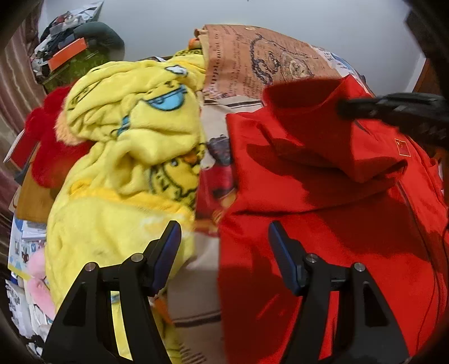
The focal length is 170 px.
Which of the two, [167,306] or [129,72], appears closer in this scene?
[167,306]

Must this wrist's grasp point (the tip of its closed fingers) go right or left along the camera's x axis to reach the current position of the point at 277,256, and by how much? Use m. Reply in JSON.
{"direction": "right", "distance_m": 0.031}

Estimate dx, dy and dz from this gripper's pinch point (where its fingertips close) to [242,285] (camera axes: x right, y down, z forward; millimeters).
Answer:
(16, 60, 3)

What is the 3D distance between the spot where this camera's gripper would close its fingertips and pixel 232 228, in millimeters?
61

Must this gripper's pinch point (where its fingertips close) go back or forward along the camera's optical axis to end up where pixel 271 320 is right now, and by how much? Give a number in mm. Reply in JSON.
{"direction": "back", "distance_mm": 23}

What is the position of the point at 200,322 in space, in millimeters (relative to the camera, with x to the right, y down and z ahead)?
(-24, 139, 126)

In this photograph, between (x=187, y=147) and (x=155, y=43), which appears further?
(x=155, y=43)

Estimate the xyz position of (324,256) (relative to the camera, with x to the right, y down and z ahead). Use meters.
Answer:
(0.099, 0.076, 0.139)

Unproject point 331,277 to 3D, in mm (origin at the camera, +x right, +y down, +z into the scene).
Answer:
(51, 47, 61)

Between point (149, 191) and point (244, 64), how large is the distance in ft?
1.131

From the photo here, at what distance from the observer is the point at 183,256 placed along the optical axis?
14.5 cm

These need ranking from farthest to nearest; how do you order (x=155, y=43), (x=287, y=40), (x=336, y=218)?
1. (x=155, y=43)
2. (x=287, y=40)
3. (x=336, y=218)

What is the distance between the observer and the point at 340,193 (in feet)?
0.589

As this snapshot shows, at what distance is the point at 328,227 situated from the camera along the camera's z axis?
0.529 ft

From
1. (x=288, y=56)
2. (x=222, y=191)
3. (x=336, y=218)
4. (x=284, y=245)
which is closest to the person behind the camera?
(x=284, y=245)

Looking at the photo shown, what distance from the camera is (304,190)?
197 mm

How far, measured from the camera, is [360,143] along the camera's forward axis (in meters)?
0.198

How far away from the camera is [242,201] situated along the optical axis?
0.197 metres

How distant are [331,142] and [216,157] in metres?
0.171

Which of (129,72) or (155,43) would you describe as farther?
(155,43)

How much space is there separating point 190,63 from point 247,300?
0.408 metres

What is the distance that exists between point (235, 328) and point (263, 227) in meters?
0.113

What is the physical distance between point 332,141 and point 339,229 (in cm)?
9.6

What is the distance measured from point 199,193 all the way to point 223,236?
59mm

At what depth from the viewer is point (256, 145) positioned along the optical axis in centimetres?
26.2

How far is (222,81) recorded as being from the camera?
0.334m

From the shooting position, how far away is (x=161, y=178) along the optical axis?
17.7 centimetres
